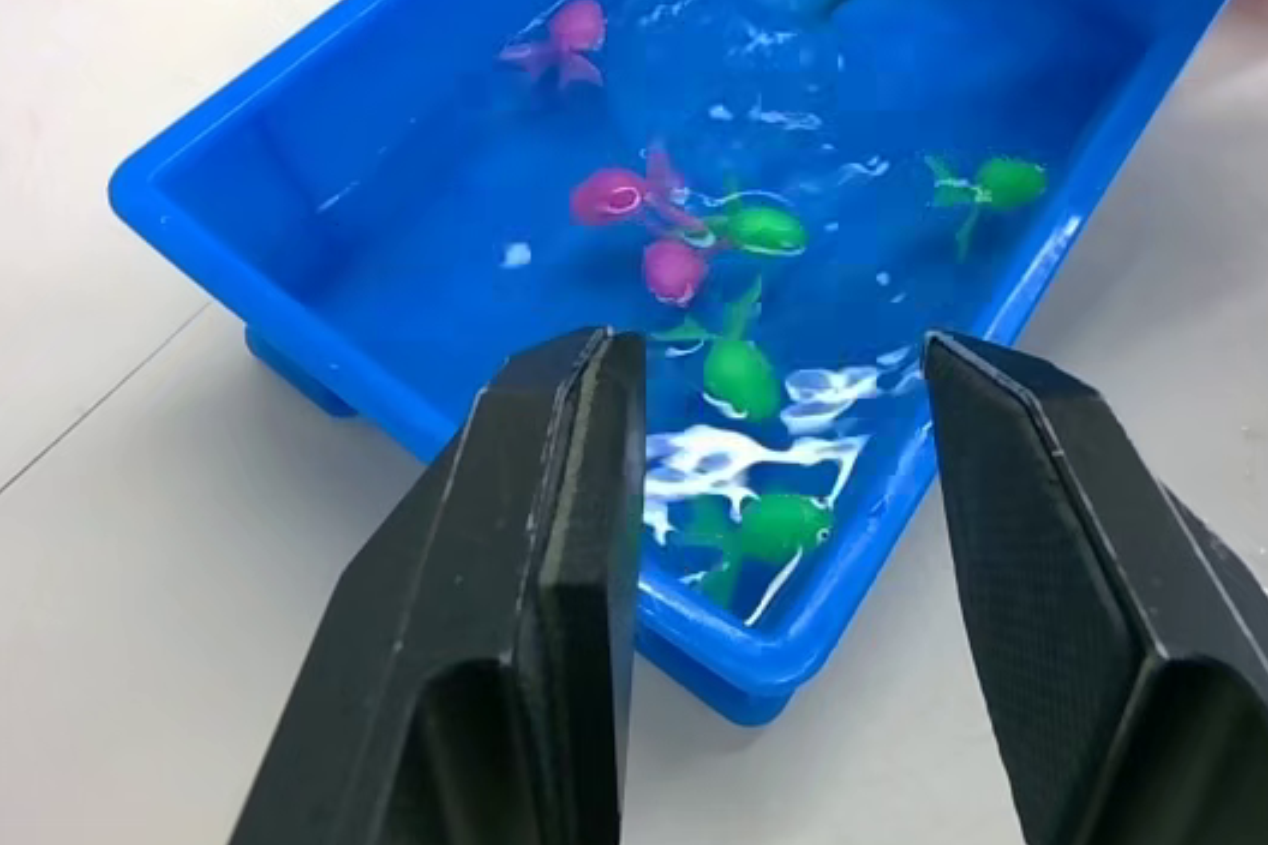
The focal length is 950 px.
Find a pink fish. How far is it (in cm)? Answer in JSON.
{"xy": [577, 27], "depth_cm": 31.3}
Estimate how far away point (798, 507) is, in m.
0.243
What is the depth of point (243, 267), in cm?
21.4
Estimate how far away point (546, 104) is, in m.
0.315
